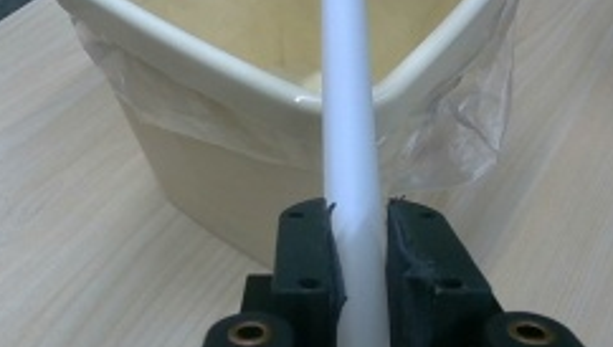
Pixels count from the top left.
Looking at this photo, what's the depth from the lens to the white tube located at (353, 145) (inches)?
5.0
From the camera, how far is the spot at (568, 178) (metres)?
0.340
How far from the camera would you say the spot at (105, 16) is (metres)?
0.204
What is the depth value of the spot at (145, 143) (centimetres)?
28.3
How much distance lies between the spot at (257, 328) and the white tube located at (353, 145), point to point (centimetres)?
6.3
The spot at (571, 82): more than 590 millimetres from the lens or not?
No.
